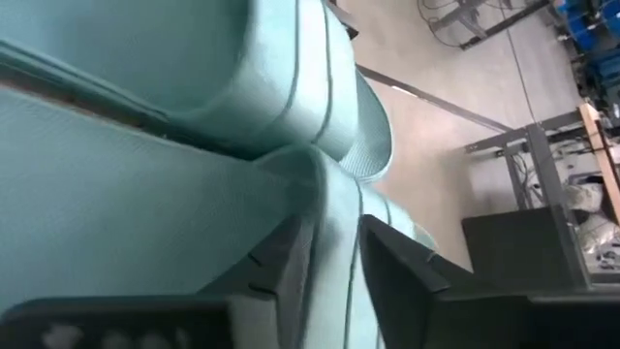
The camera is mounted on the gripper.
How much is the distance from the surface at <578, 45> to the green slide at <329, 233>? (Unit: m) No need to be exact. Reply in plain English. Roughly 7.1 m in a straight line.
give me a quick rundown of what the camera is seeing Pale teal items with wide grooved bands, which look like slide sandals, fill the left and middle of the view up close. Behind them is a light floor, with a metal-framed bench and some clutter off to the right. Dark gripper parts show along the bottom.
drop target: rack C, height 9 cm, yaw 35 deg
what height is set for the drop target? 9 cm
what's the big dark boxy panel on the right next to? It's next to the metal-framed bench.
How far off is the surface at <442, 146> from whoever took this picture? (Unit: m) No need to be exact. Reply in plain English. 2.4 m.
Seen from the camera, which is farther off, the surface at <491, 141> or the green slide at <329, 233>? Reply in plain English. It's the surface at <491, 141>.
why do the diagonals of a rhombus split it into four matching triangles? They bisect each other at right angles and all four sides are equal, so the four right triangles are congruent.
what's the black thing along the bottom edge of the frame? the gripper's jaws
